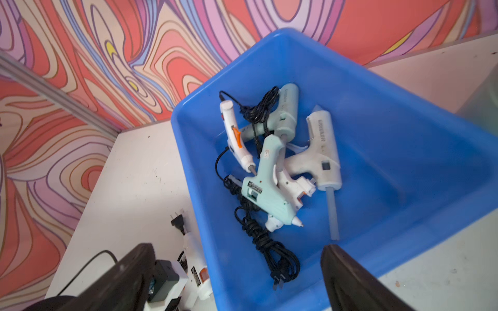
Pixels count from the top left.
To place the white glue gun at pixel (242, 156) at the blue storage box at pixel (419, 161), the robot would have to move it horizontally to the right in the image.
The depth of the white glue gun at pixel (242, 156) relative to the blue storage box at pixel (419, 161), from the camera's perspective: farther.
